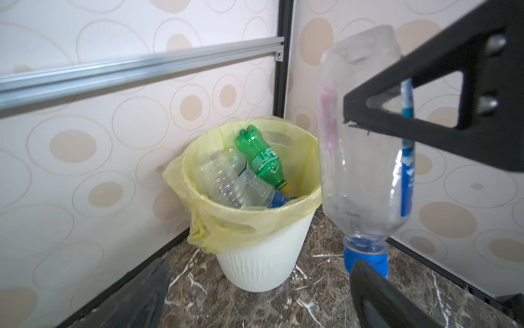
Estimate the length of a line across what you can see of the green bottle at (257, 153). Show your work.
Real span ≈ 15.0 cm
Opposite edges: (240, 130), (283, 187)
Span in the image = √((283 − 240)² + (187 − 130)²) = 71 px
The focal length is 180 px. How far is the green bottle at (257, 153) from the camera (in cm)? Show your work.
Distance from the camera = focal length × real span / span in the image = 180 × 15.0 / 71 = 38.0 cm
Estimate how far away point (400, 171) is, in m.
0.11
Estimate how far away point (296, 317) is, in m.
0.40
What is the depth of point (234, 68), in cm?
48.8
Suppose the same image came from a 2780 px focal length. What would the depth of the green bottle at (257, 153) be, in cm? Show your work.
Distance from the camera = focal length × real span / span in the image = 2780 × 15.0 / 71 = 587.3 cm
